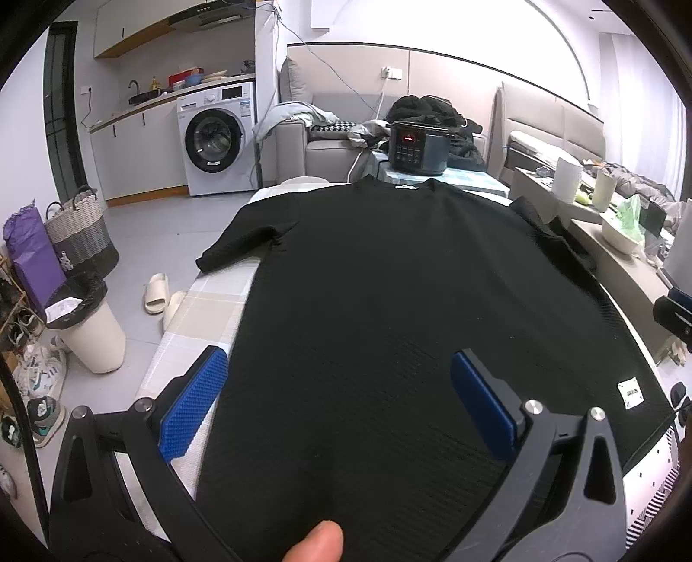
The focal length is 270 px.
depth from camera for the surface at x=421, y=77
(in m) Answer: Roughly 2.21 metres from the viewpoint.
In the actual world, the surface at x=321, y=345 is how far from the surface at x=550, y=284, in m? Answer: 0.49 metres
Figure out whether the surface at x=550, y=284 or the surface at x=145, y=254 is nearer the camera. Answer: That's the surface at x=550, y=284.
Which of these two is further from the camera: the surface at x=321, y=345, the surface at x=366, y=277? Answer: The surface at x=366, y=277, I'd say.
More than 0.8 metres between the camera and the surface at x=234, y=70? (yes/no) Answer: Yes.
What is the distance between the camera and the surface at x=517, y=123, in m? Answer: 2.32 metres from the camera.
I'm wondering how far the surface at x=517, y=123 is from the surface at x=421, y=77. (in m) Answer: Straight line: 1.31 metres.
